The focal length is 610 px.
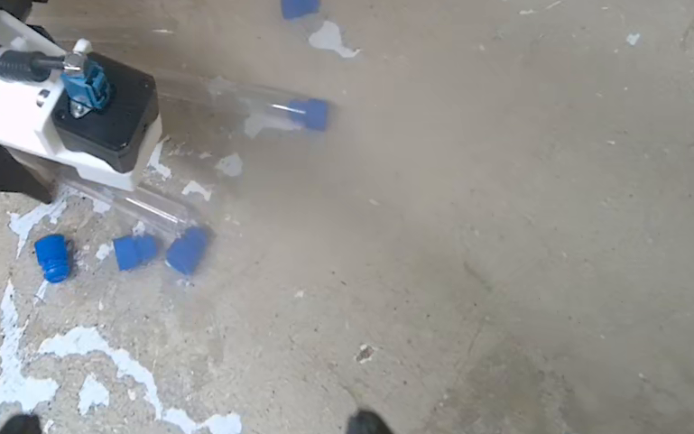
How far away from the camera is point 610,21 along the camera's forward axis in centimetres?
38.2

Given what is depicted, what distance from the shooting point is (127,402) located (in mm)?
286

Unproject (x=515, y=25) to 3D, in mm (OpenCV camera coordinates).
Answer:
(94, -106, 378)

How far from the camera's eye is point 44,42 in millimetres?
227

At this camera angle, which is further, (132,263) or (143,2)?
(143,2)

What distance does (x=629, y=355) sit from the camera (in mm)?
315

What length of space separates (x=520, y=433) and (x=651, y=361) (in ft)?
0.212

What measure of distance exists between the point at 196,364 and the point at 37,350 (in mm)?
81

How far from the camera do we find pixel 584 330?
317 mm

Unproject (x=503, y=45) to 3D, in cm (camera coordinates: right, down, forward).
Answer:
(8.5, -9.4, 37.2)

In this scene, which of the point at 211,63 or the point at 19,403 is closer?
the point at 19,403

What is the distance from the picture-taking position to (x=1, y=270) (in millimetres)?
300

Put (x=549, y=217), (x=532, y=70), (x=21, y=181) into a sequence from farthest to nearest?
(x=532, y=70)
(x=549, y=217)
(x=21, y=181)

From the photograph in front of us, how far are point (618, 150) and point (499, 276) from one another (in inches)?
3.60

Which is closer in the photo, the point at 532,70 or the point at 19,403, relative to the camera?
the point at 19,403

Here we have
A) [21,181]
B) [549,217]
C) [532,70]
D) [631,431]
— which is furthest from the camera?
[532,70]

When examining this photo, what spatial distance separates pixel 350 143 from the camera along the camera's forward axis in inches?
13.49

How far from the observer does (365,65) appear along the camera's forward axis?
1.186ft

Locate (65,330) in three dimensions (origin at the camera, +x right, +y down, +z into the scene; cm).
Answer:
(-14.1, 5.4, 29.3)

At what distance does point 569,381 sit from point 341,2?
0.220 m

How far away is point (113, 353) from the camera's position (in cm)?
29.3

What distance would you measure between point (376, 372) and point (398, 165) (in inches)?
3.89
